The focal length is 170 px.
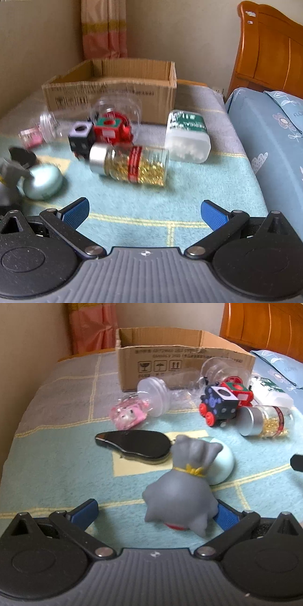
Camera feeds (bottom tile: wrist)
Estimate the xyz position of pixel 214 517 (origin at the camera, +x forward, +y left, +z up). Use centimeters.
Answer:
(12.4, -5.0, -5.0)

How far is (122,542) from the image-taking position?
0.127 meters

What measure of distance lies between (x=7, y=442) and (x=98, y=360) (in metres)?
0.278

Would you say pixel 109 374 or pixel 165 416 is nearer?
pixel 165 416

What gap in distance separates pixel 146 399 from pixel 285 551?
0.206 meters

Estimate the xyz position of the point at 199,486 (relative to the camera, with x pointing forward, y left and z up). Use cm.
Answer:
(11.6, -3.3, -2.2)

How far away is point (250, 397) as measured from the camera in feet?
0.690

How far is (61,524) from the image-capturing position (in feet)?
0.251

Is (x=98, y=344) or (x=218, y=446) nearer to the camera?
(x=218, y=446)

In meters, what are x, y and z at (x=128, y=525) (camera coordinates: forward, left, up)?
(0.137, 0.020, -0.060)

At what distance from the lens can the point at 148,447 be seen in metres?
0.180

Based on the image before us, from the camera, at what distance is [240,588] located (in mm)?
36

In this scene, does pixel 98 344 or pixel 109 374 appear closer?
pixel 109 374

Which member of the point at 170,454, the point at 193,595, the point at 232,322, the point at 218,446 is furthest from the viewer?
the point at 232,322

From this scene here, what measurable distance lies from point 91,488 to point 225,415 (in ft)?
0.569

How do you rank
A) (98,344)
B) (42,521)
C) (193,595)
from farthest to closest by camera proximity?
(98,344) → (42,521) → (193,595)

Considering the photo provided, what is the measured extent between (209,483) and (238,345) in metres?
1.138

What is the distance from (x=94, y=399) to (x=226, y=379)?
199 mm

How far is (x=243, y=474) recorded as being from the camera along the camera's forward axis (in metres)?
0.172

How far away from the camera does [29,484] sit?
156mm

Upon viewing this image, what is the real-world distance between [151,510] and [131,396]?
0.188m

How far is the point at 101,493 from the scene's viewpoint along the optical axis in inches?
6.18

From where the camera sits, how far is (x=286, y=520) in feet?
0.233
